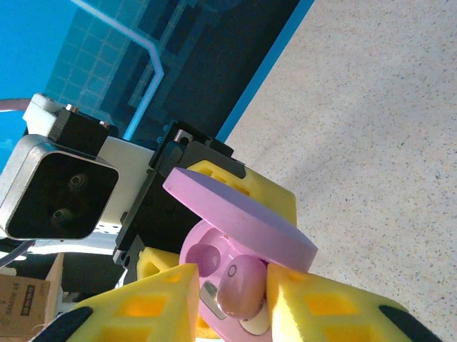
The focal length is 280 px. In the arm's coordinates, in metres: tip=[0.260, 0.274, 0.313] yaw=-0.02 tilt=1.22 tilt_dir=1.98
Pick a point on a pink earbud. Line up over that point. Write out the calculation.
Pink earbud: at (243, 288)
Going straight down, the gripper lands at: (234, 277)
Gap right in the picture ≈ 0.002 m
Gap up in the picture ≈ -0.003 m
Picture right, in the arm's axes = (cos(yaw), sin(yaw)) = (cos(-0.02), sin(-0.02)) = (1.000, -0.020)
Picture up, in the arm's axes = (-sin(yaw), cos(yaw)) = (0.020, 1.000)
Move = gap right * picture right + gap up * picture up = 0.002 * (1.000, -0.020) + (-0.003) * (0.020, 1.000) = (0.002, -0.003) m
New position = tip + move = (0.260, 0.274) + (0.002, -0.003) = (0.262, 0.271) m
Distance to move = sqrt(0.002^2 + (-0.003)^2) = 0.004 m
Already lined up (within 0.02 m)? 0.004 < 0.02, so yes
